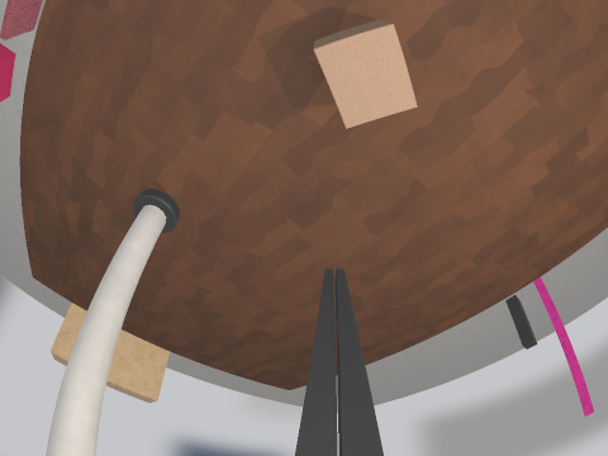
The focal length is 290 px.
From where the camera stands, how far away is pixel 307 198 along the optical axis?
1.506 feet

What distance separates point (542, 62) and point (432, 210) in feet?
1.008

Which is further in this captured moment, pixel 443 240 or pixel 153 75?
pixel 443 240

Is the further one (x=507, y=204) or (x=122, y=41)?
(x=507, y=204)

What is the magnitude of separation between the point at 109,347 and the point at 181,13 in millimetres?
407

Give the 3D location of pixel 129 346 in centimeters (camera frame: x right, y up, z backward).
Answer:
(-73.7, -49.3, -101.2)

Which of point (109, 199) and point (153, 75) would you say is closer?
point (153, 75)

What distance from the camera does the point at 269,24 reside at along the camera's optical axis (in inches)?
11.21

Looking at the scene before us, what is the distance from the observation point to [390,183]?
43.1 cm

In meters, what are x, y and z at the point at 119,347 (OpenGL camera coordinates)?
(-0.769, -0.491, -0.977)

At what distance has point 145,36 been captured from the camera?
28.5cm

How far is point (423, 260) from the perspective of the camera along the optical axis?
549mm

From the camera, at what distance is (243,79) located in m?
0.333

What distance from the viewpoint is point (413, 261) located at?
55.2 cm

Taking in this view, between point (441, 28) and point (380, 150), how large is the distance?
0.190m

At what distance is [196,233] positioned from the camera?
52.4cm

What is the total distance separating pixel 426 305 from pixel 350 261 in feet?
0.892

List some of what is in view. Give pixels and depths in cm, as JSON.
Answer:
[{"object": "box", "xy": [366, 72], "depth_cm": 24.8}]
